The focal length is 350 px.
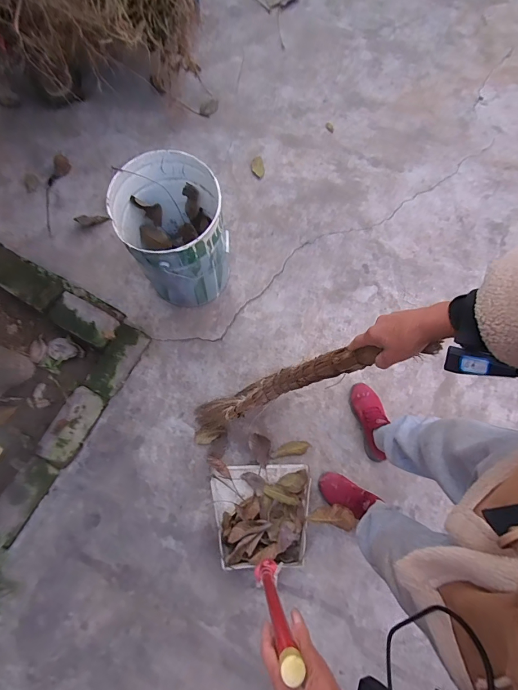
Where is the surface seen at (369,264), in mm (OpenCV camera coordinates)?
(379, -278, 1197)

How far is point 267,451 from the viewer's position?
103.1 centimetres

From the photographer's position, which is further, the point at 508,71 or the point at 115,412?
the point at 508,71

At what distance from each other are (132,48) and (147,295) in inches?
32.14

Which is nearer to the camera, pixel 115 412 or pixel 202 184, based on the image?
pixel 202 184

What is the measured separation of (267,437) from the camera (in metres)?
1.048

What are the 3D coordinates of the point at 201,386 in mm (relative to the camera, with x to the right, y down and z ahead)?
(-180, 131, 1085)

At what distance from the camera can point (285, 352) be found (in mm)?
1111

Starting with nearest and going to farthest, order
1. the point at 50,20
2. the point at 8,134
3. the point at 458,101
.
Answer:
1. the point at 50,20
2. the point at 8,134
3. the point at 458,101

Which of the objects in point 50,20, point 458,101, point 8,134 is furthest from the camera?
point 458,101

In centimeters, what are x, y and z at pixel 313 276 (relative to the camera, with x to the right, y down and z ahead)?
(18.6, -23.4, 119.0)

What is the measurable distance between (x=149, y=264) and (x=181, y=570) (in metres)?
0.829

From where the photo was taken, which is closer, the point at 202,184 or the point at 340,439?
the point at 202,184

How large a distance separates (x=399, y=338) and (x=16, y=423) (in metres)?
1.149

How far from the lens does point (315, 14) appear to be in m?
1.462

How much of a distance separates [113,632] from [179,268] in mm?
965

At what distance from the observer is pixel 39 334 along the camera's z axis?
3.691 feet

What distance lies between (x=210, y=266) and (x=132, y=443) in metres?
0.564

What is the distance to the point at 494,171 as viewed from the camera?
1.325 meters

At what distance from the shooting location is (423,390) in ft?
3.659

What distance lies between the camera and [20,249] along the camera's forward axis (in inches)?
46.41

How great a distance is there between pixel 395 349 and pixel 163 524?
85.8 cm

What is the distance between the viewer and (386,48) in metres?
1.439
